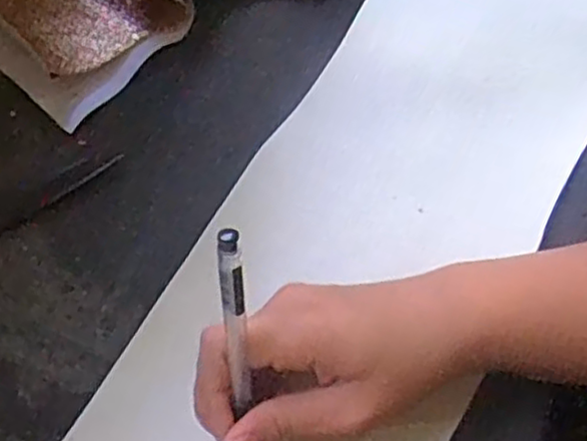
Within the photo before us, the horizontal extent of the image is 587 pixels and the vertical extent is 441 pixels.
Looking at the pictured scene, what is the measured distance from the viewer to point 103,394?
0.340m

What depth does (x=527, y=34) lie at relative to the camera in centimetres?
46.4

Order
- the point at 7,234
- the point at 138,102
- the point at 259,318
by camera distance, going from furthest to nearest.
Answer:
the point at 138,102 → the point at 7,234 → the point at 259,318

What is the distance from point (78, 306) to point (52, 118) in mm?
125

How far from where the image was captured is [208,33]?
17.86 inches

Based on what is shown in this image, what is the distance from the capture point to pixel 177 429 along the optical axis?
33.9 cm

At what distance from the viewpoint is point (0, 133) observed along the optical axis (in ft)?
1.362

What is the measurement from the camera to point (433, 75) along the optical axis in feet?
1.477

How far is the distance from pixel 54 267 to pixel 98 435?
96 mm

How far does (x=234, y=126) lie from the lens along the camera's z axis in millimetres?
442

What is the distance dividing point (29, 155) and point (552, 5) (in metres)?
0.342

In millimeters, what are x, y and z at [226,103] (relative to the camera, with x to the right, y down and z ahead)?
(-42, -73, 446)

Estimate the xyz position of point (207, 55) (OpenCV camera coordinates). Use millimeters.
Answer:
(-55, -105, 450)

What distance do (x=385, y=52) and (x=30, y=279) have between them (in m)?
0.252

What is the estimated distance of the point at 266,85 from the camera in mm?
458

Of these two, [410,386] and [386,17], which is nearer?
[410,386]

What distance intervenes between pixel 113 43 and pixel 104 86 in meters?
0.031

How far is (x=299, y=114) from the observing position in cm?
44.6

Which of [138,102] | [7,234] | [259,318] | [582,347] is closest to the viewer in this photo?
[259,318]

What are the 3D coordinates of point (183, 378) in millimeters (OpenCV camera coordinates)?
(-53, 76, 345)

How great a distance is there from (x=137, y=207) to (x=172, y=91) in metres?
0.081

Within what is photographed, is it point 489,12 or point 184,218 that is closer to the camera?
point 184,218
